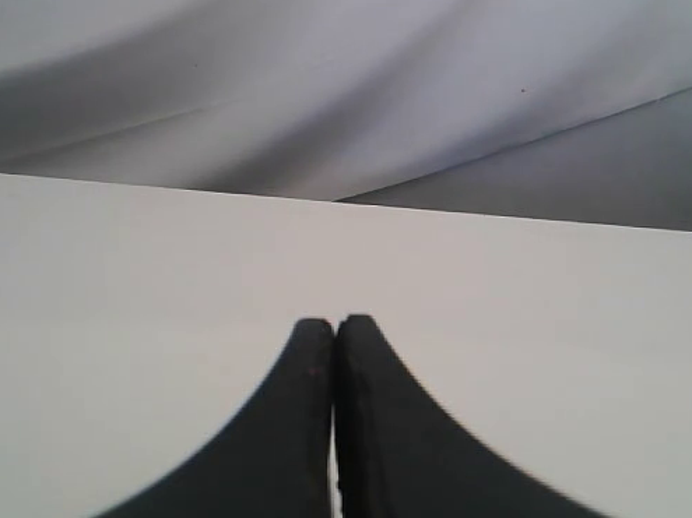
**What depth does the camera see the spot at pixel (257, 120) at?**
Looks like 91.1 cm.

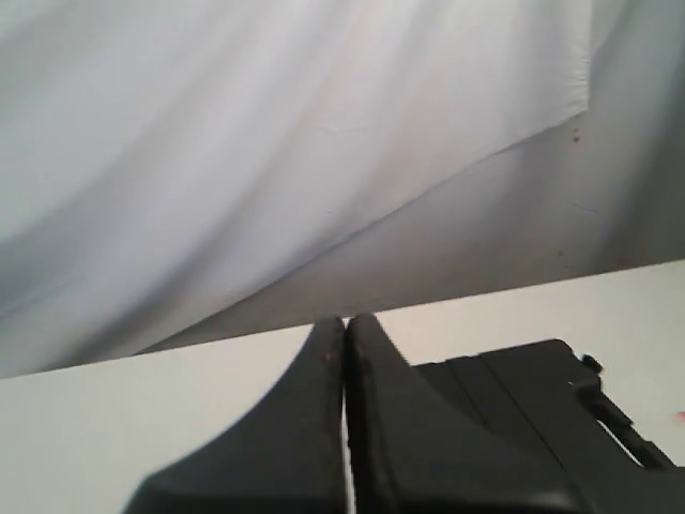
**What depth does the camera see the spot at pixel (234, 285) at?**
Looks like 95.8 cm.

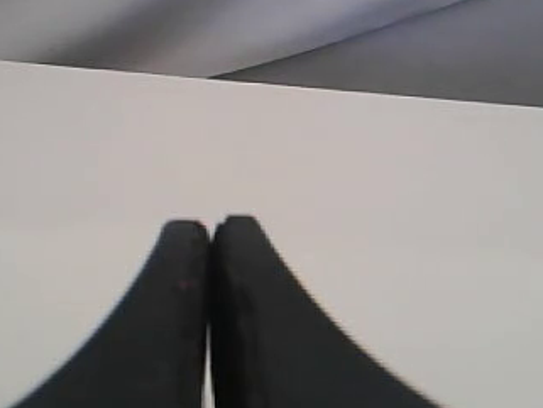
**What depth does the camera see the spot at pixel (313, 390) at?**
Looks like 7.6 cm.

